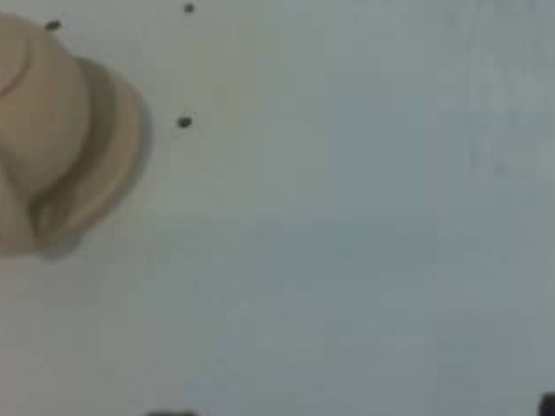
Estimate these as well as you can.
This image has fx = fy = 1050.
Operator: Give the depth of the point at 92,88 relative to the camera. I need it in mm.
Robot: 473 millimetres.
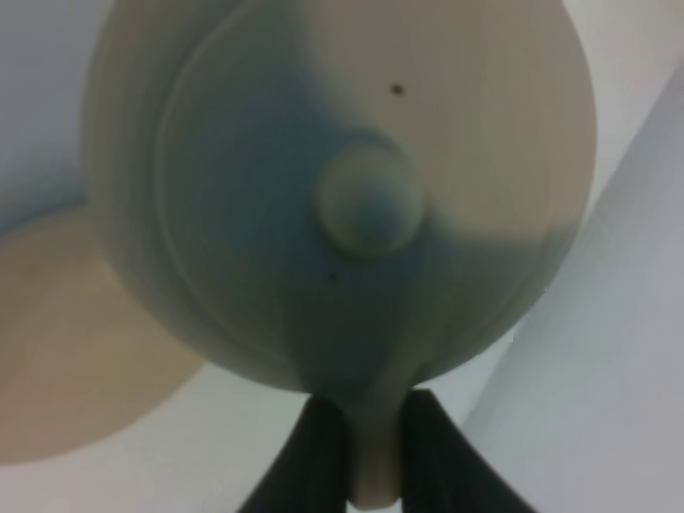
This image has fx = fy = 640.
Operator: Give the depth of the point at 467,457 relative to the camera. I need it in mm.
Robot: 90 millimetres.
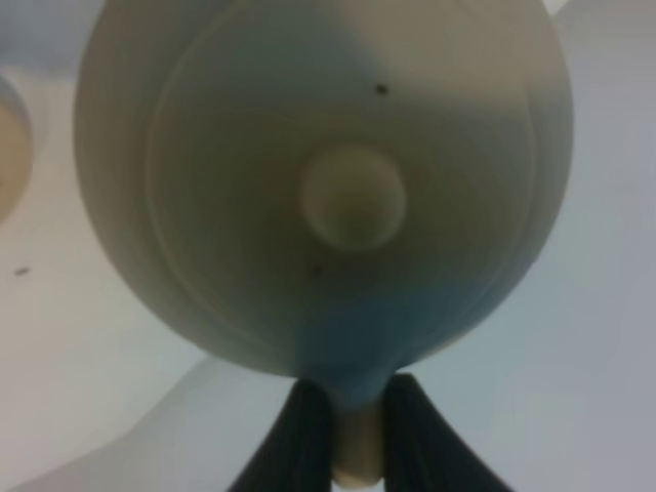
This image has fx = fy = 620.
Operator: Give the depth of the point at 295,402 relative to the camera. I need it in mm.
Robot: 104 millimetres.
